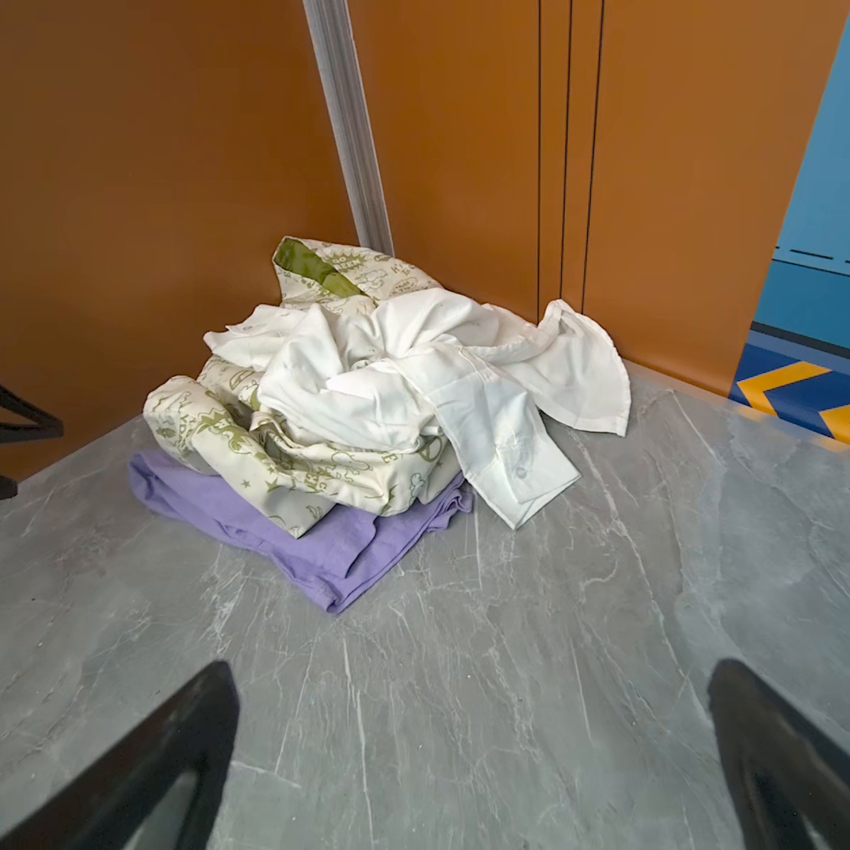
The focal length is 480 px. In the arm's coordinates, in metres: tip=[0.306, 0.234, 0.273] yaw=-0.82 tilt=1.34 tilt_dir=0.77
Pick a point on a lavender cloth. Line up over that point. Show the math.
Lavender cloth: at (354, 544)
Going straight down, the gripper lands: below the picture
Error right in the picture ≈ -0.123 m
Error up in the picture ≈ 0.213 m
Picture right, in the arm's axes = (cos(yaw), sin(yaw)) = (cos(-0.82), sin(-0.82)) = (0.682, -0.731)
Picture up, in the arm's axes = (-sin(yaw), cos(yaw)) = (0.731, 0.682)
Move = error right × picture right + error up × picture up = -0.123 × (0.682, -0.731) + 0.213 × (0.731, 0.682) = (0.072, 0.235) m
New position = tip + move = (0.306, 0.234) + (0.072, 0.235) = (0.378, 0.469) m
Length of the move = √(0.072² + 0.235²) = 0.246 m
Lined up before moving (within 0.02 m)? 0.246 ≥ 0.02, so no
